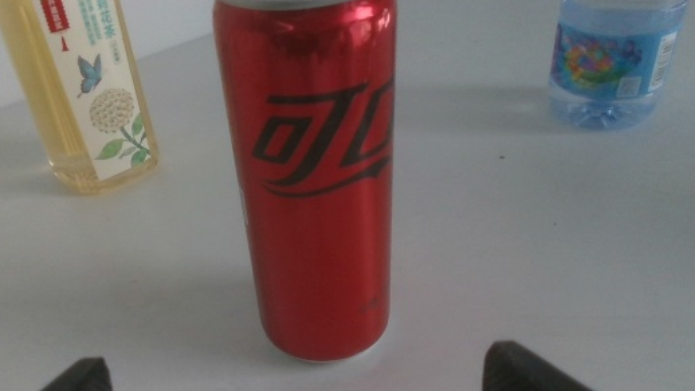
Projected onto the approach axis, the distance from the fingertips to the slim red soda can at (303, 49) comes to 7.0cm.
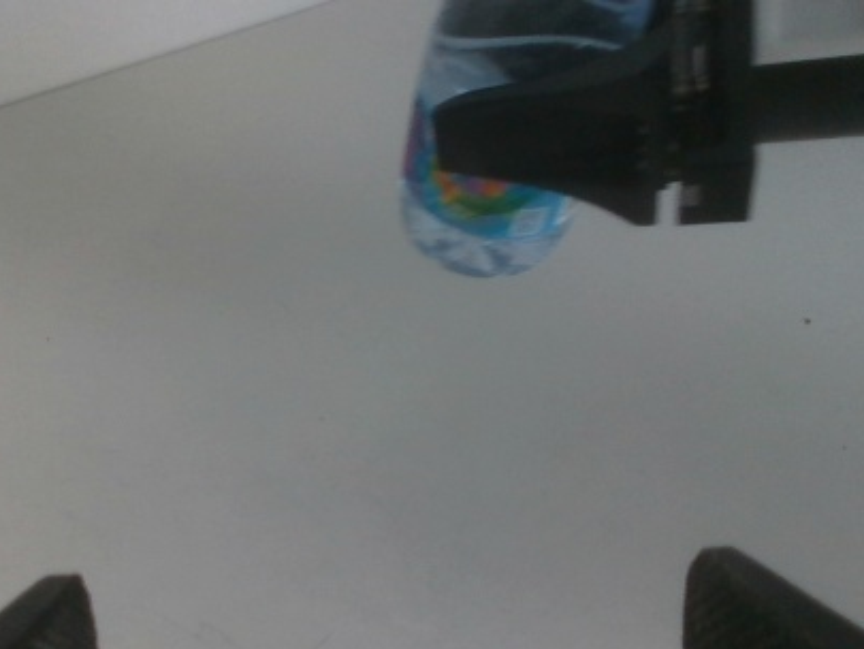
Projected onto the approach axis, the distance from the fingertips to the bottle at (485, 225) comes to 19.8cm.
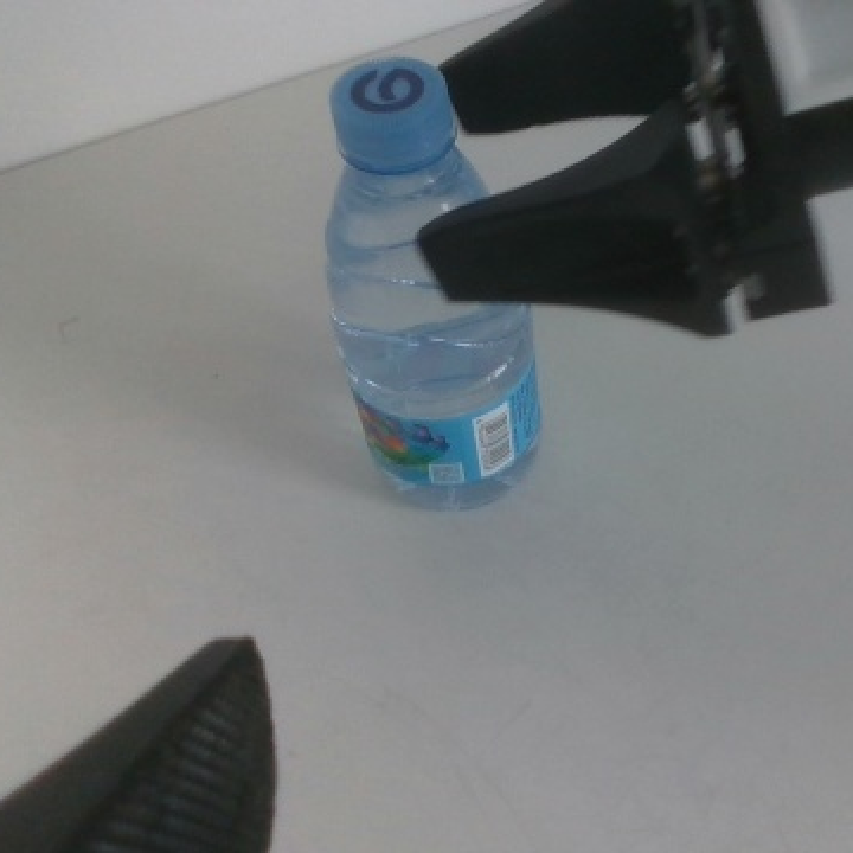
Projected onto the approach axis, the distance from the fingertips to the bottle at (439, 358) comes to 20.8cm.
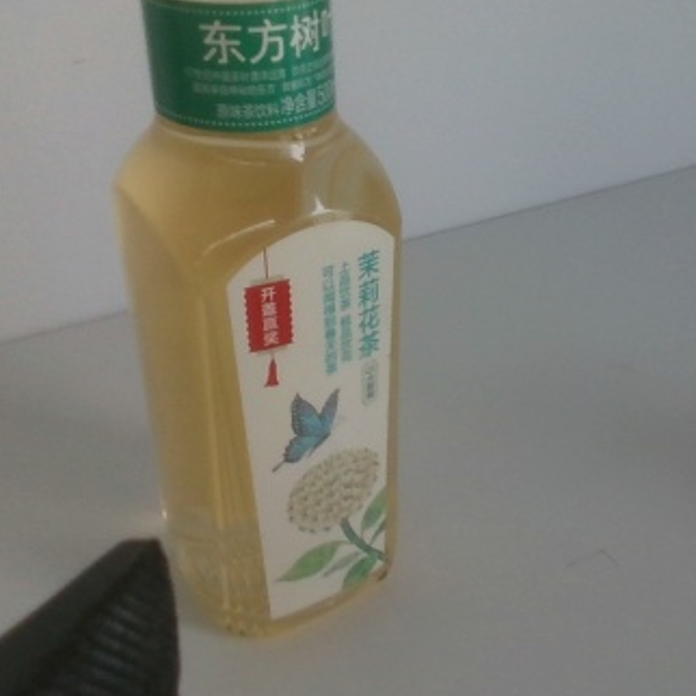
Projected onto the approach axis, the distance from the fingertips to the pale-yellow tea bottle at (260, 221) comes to 10.4cm.
